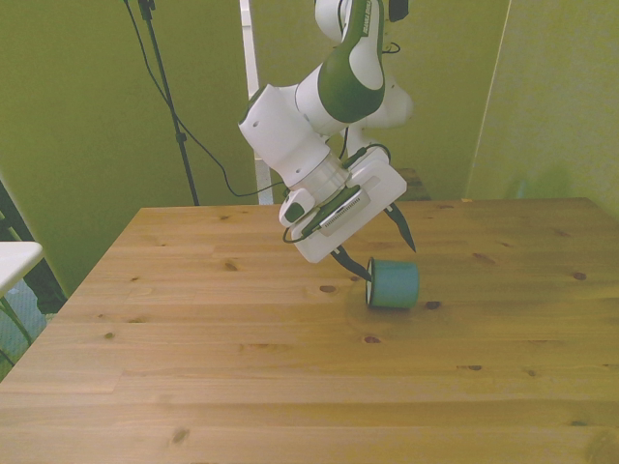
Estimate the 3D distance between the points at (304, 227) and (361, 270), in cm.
12.4
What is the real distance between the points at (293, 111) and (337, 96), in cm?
6.7
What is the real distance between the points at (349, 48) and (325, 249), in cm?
29.4
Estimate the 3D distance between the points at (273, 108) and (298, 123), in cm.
4.0
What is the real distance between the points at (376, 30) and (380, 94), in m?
0.12
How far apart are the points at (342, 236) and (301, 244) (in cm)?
6.7
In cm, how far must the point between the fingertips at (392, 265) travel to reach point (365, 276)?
5.1
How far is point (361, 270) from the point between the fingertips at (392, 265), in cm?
5.6
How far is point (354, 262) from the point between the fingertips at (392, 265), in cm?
6.8
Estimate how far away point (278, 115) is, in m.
0.52
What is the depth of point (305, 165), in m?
0.54
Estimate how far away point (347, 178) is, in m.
0.57
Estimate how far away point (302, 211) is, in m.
0.57
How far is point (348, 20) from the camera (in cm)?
55.3
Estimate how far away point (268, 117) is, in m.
0.51
